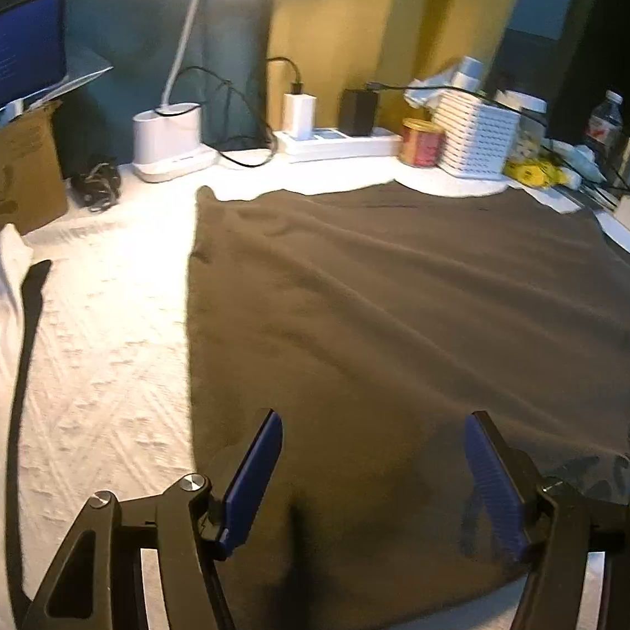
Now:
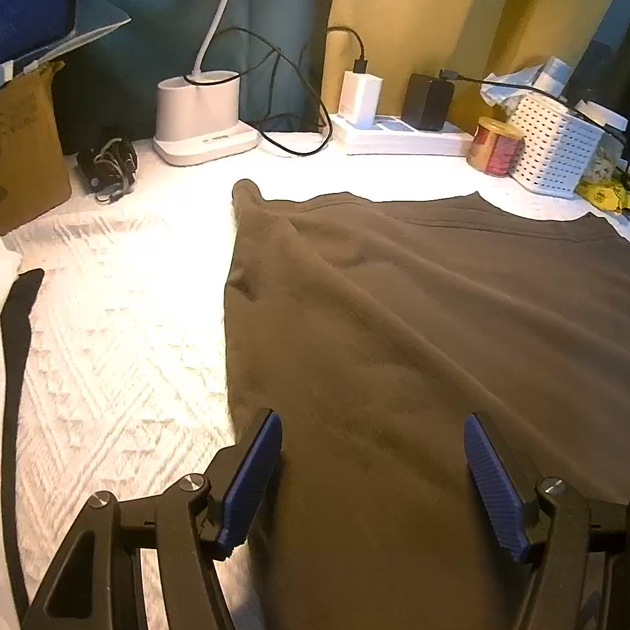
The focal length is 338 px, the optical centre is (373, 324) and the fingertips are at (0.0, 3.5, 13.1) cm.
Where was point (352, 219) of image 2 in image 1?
[284, 205]
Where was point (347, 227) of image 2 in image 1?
[279, 211]
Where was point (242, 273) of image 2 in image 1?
[201, 246]
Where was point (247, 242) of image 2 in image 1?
[204, 225]
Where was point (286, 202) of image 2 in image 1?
[238, 201]
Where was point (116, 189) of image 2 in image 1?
[105, 202]
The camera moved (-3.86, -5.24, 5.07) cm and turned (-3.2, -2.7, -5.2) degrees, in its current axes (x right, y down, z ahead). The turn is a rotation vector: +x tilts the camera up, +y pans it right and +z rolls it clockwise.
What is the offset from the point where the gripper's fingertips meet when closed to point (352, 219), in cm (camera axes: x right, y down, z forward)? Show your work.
Same point in image 1: (284, 205)
Lens distortion: too large to triangulate
Depth ≈ 21.6 cm
Right of the camera ≈ -1.4 cm
Down from the camera ≈ -6.9 cm
Offset = (right, down, depth) - fingertips = (-1.4, -6.9, 21.6) - (0.0, 3.5, 13.1) = (-1.4, -10.4, 8.5) cm
Would closing now pinch that exact spot? no
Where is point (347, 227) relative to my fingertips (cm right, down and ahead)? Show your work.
Same point in image 1: (279, 211)
Lens distortion: too large to triangulate
Depth ≈ 20.6 cm
Right of the camera ≈ -1.6 cm
Down from the camera ≈ -6.1 cm
Offset = (right, down, depth) - fingertips = (-1.6, -6.1, 20.6) - (0.0, 3.5, 13.1) = (-1.6, -9.6, 7.5) cm
Would closing now pinch that exact spot? no
